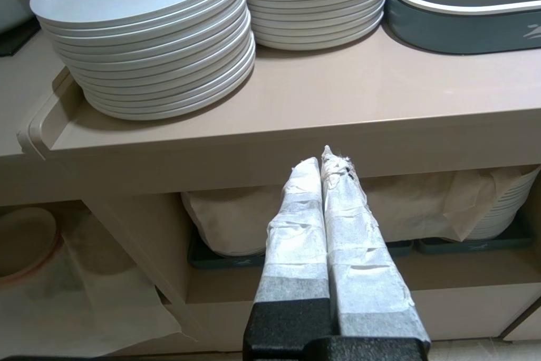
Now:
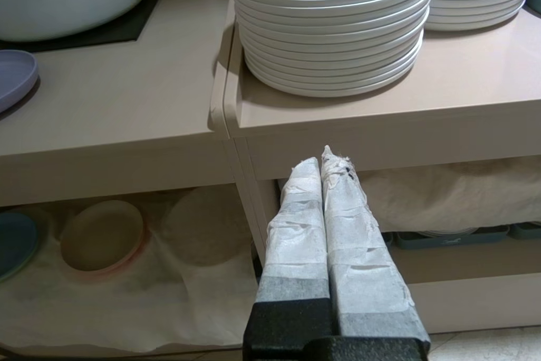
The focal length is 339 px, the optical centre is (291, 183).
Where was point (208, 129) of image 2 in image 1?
[20, 151]
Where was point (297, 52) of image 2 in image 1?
[94, 78]
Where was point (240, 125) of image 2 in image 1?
[51, 147]
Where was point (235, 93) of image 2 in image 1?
[46, 116]
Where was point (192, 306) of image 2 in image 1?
[93, 313]
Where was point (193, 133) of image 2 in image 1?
[5, 155]
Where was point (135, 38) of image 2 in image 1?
[11, 54]
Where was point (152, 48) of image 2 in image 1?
[22, 65]
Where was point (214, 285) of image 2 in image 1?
[114, 293]
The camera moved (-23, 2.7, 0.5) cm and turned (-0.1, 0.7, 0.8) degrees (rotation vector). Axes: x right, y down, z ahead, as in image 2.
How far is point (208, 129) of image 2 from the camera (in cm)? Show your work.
In image 1: (20, 151)
Lens distortion: small
Corrected for the turn = (20, 151) rotated by (0.1, -0.7, -0.8) degrees = (13, 154)
Disparity in x = 13 − 208 = -195 px
Pixels from centre = 13 − 291 = -278 px
Depth = (focal length × move right − pixels from centre × move ahead) ÷ disparity = (339 × (-23) − (-278) × 0.5) ÷ (-195) = (-7797 − (-139)) ÷ (-195) = -7658 ÷ (-195) = 39.3 cm
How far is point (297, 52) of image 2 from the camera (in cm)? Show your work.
In image 1: (94, 78)
Lens distortion: small
Corrected for the turn = (94, 78) rotated by (0.1, -0.7, -0.8) degrees = (87, 79)
Disparity in x = 87 − 297 = -210 px
Pixels from centre = 87 − 291 = -204 px
Depth = (focal length × move right − pixels from centre × move ahead) ÷ disparity = (339 × (-23) − (-204) × 0.5) ÷ (-210) = (-7797 − (-102)) ÷ (-210) = -7695 ÷ (-210) = 36.6 cm
